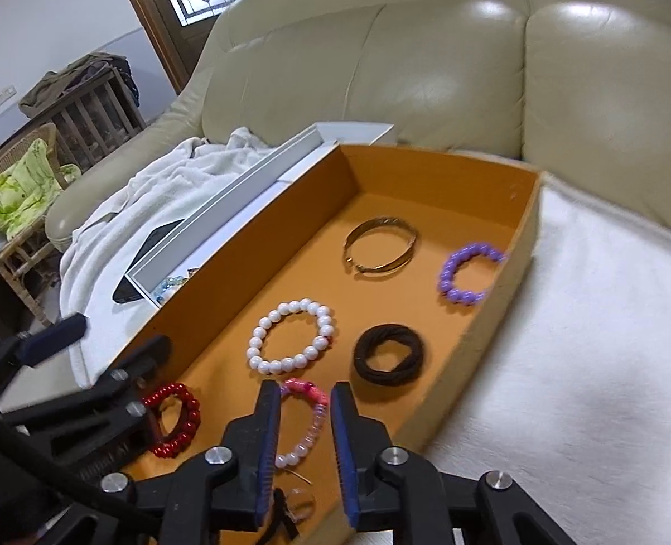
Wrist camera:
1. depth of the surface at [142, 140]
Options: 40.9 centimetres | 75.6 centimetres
75.6 centimetres
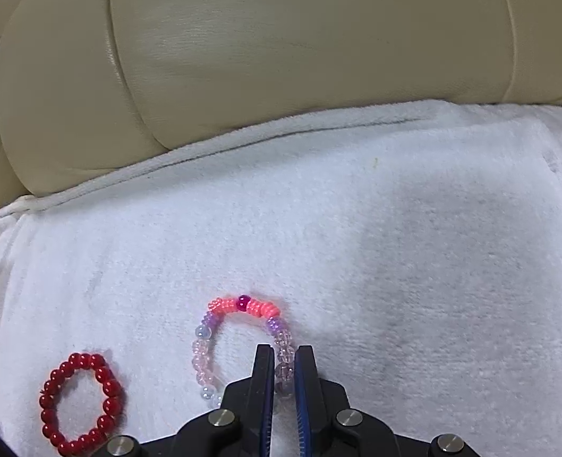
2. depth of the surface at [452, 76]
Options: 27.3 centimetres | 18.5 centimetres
18.5 centimetres
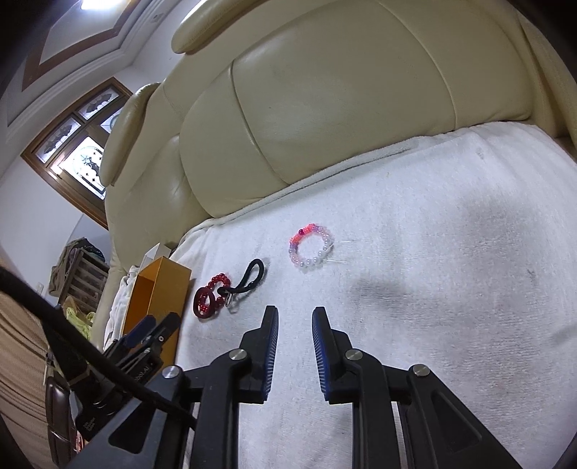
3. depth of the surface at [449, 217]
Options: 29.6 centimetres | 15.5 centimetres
15.5 centimetres
